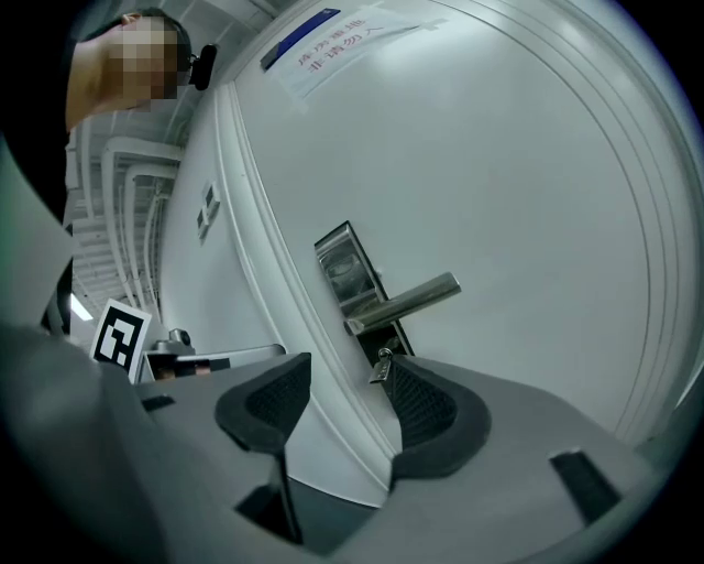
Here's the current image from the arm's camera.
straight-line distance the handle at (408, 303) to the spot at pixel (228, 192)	451 mm
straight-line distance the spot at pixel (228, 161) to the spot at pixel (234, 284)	329 mm
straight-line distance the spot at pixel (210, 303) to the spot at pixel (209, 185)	420 mm
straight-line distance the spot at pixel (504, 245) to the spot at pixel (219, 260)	635 mm
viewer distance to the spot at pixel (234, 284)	391 mm
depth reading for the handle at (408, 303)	148 mm
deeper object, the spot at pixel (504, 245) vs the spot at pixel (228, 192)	the spot at pixel (228, 192)
